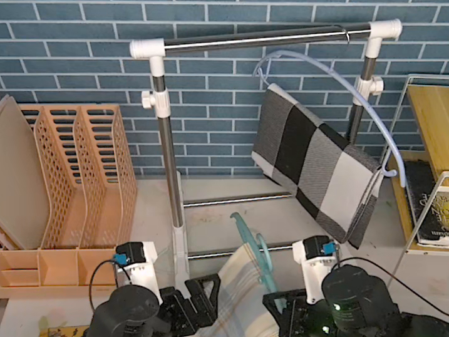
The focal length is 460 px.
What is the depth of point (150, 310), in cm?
51.7
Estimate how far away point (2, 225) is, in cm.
92.2
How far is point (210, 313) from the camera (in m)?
0.617
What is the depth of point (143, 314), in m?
0.509
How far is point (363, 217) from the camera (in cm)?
91.9
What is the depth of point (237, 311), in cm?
85.3
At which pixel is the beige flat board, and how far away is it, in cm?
(5, 182), 100.5 cm
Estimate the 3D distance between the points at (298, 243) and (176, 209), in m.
0.423
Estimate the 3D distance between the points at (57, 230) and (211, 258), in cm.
36.8
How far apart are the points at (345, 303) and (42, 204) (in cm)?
77.6
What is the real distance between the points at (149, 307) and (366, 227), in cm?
56.9
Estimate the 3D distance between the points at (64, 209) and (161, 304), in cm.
60.9
